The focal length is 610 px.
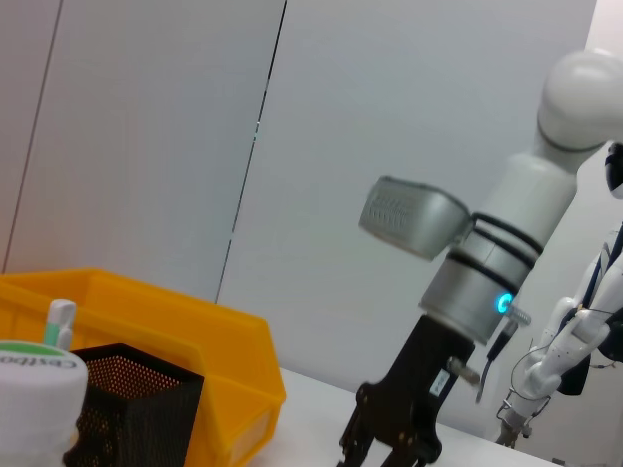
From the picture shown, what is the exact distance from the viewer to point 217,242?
2.784 feet

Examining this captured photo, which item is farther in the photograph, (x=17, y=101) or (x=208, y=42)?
(x=208, y=42)

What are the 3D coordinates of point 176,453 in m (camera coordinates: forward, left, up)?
(0.372, 0.082, -0.134)

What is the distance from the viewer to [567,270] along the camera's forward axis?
228.3 cm

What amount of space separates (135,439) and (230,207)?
551mm

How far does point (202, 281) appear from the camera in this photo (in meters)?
0.83

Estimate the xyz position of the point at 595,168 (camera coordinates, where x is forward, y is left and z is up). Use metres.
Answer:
(2.262, -1.037, 0.238)

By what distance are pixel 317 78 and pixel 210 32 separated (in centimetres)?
18.8

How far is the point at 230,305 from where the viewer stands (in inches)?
34.49

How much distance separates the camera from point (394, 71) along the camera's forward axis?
817mm

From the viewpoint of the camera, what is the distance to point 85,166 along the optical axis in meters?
0.57

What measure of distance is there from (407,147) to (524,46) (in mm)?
186

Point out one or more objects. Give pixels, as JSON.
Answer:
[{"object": "bin", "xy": [209, 351]}]

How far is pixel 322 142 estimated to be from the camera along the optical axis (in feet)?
2.77

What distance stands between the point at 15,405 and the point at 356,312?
0.70 meters

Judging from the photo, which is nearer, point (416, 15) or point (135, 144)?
point (135, 144)

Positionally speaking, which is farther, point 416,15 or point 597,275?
point 597,275

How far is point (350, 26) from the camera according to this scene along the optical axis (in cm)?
83.6
